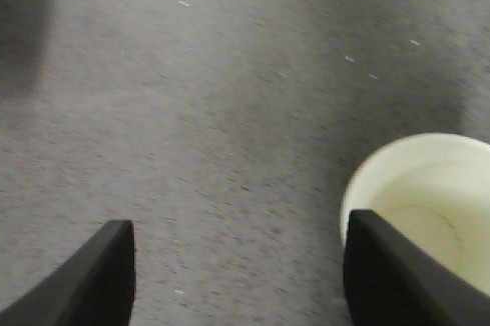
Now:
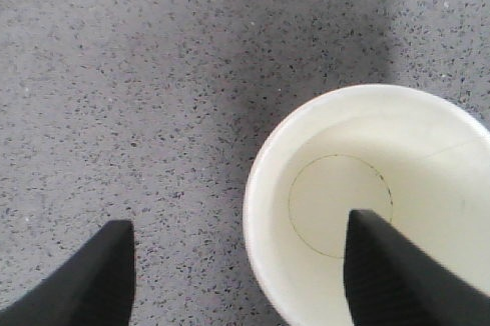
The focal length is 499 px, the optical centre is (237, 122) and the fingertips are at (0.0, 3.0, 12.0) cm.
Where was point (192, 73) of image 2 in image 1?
[295, 135]
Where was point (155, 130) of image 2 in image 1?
[263, 178]
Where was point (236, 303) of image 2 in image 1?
[323, 325]
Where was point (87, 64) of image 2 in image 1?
[214, 125]
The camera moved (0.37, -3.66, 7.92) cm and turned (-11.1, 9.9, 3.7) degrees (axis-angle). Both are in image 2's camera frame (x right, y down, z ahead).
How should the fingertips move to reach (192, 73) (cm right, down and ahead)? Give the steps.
In image 1: (295, 135)
Lens distortion: small
Without the rotation = (295, 135) rotated by (11.1, -9.9, -3.7) degrees = (206, 37)
Shift in y = 37 - 73 = -36 px
Pixels from centre = 37 - 122 = -85 px
Depth = (focal length * move down - pixels from centre * move ahead) / shift = (499 * (-3.66) - (-85) * 7.92) / (-36) = (-1826.34 - (-673.2)) / (-36) = -1153.14 / (-36) = 32.0 cm
Right of the camera = (x - centre x) * depth / focal length = (192 - 237) * 32.0 / 499 = -2.9 cm
Down from the camera = (y - centre y) * depth / focal length = (73 - 122) * 32.0 / 499 = -3.1 cm
From the fingertips = (right, down, depth) - fingertips = (-2.9, -3.1, 32.0) - (0.0, 3.0, 12.0) = (-2.9, -6.1, 20.0) cm
Would the fingertips close on that exact spot? no
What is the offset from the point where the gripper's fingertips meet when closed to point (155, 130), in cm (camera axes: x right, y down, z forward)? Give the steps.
In image 1: (263, 178)
Lens distortion: small
Without the rotation = (263, 178) rotated by (11.1, -9.9, -3.7) degrees = (177, 82)
Shift in y = 82 - 130 = -48 px
Pixels from centre = 82 - 122 = -40 px
Depth = (focal length * move down - pixels from centre * move ahead) / shift = (499 * (-3.66) - (-40) * 7.92) / (-48) = (-1826.34 - (-316.8)) / (-48) = -1509.54 / (-48) = 31.4 cm
Right of the camera = (x - centre x) * depth / focal length = (155 - 237) * 31.4 / 499 = -5.2 cm
Down from the camera = (y - centre y) * depth / focal length = (130 - 122) * 31.4 / 499 = 0.5 cm
From the fingertips = (right, down, depth) - fingertips = (-5.2, 0.5, 31.4) - (0.0, 3.0, 12.0) = (-5.2, -2.5, 19.4) cm
Would the fingertips close on that exact spot? no
